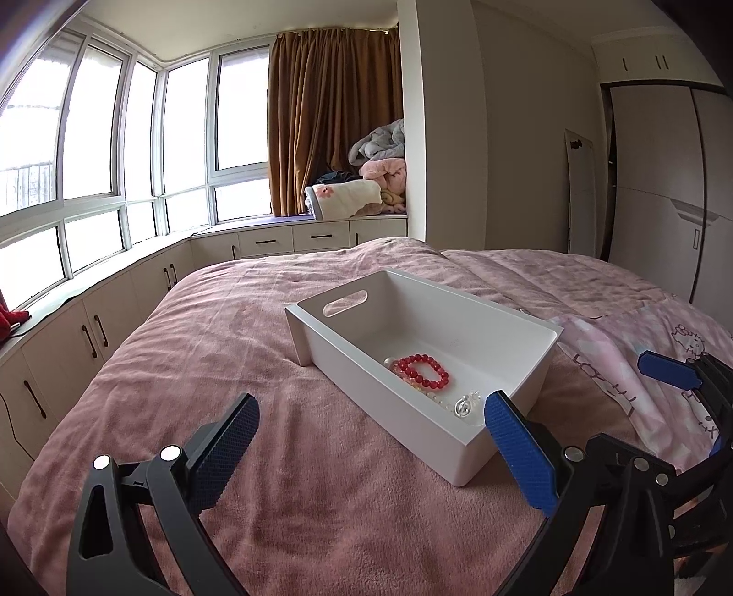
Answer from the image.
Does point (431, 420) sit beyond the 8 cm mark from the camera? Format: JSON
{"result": true}
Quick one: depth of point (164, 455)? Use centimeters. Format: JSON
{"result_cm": 6.1}
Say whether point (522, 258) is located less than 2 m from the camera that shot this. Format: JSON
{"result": true}
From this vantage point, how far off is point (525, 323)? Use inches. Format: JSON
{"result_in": 10.6}
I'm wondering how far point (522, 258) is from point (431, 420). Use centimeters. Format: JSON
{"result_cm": 92.3}
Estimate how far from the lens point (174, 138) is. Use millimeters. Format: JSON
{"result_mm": 1638}
